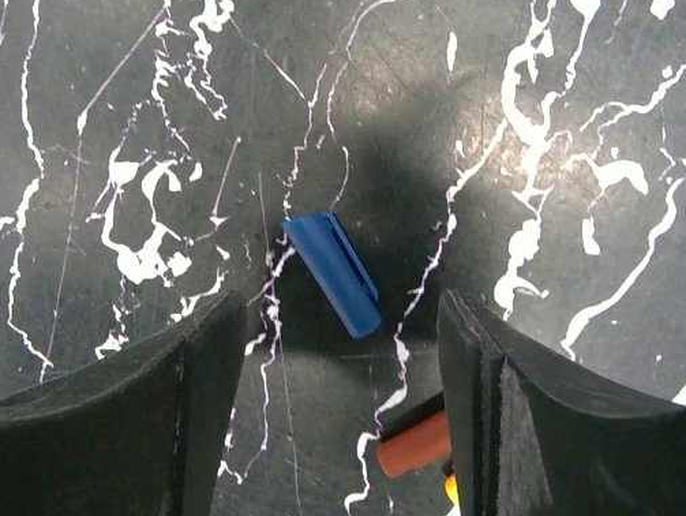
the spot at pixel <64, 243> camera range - 18.0 centimeters.
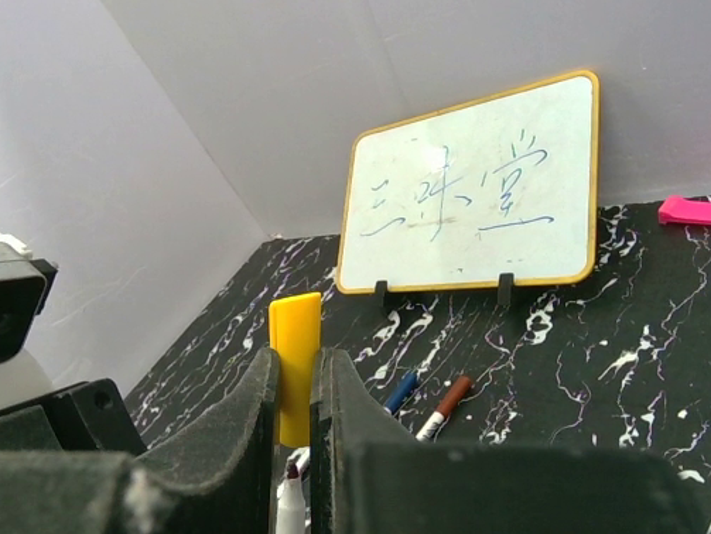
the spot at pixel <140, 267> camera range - 84.8 centimeters.
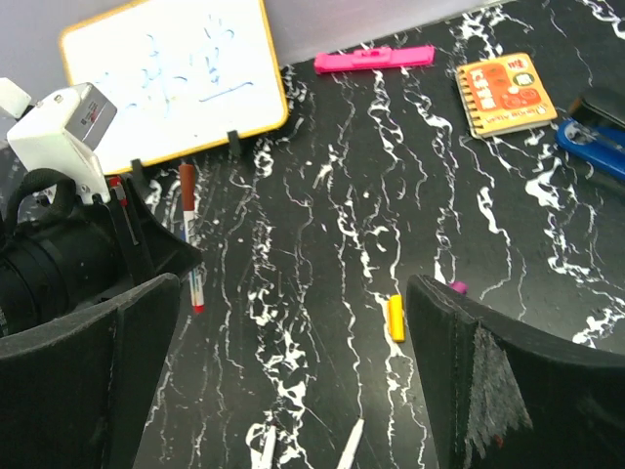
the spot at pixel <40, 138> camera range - 22.1 centimeters.
